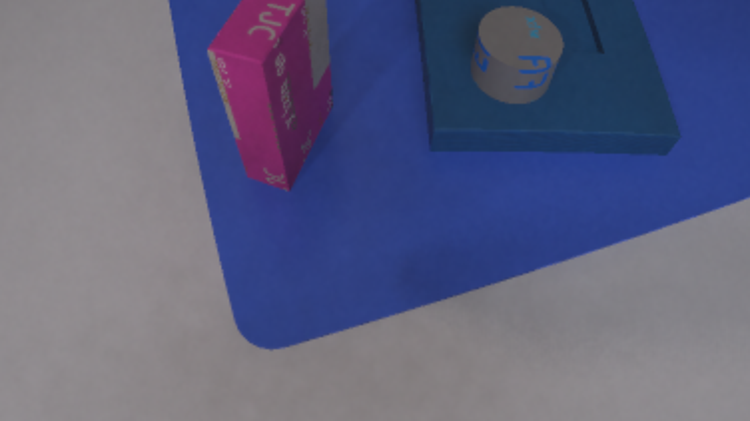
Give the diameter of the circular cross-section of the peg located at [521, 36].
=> Around 1.6 inches.
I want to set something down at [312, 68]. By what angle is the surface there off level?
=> Around 90°.
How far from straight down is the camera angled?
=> Around 27°.
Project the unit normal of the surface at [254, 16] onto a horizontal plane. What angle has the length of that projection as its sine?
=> Around 0°.
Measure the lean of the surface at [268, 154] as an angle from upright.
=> Around 0°.
